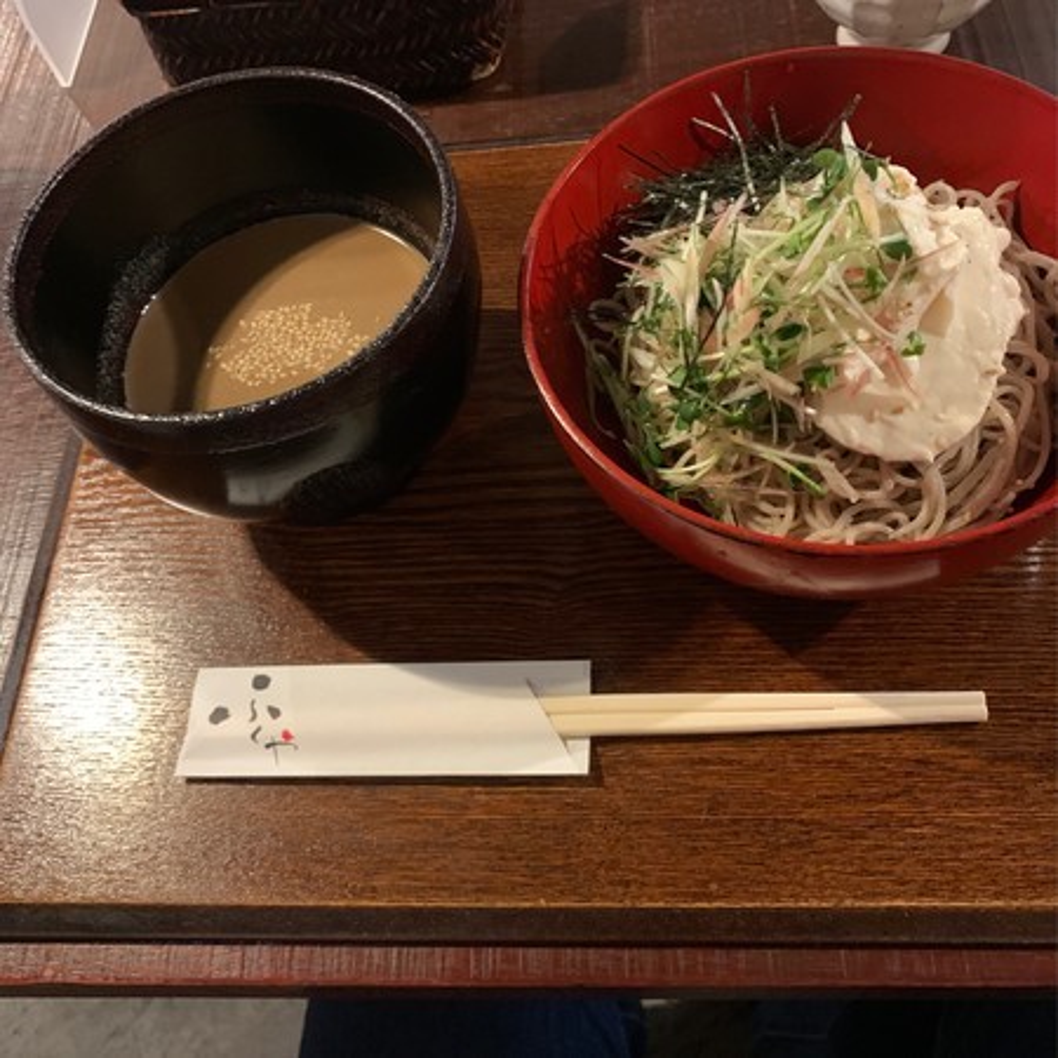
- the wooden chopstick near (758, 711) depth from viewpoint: 52.2 cm.
